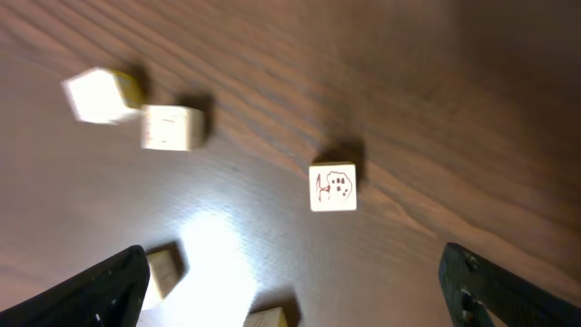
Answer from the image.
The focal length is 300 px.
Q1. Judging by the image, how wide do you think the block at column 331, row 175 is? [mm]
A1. 31mm

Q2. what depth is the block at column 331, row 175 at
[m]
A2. 0.199m

